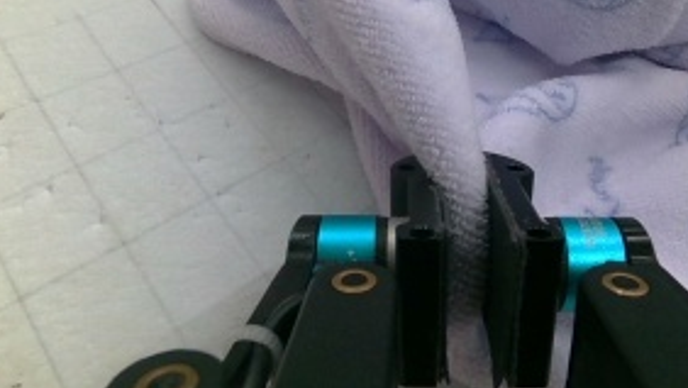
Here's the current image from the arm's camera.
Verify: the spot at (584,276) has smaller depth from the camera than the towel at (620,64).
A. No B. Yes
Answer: B.
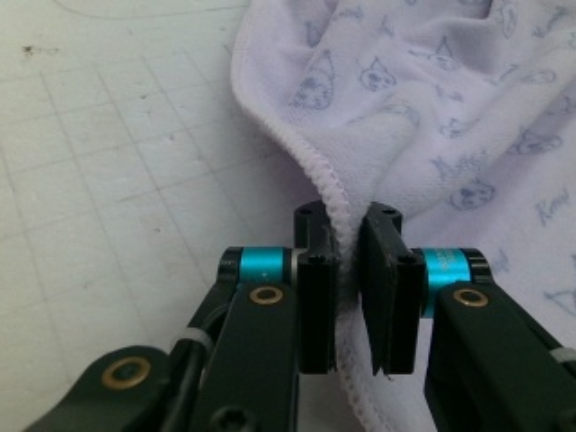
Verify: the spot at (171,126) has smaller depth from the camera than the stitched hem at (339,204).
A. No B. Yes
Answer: A.
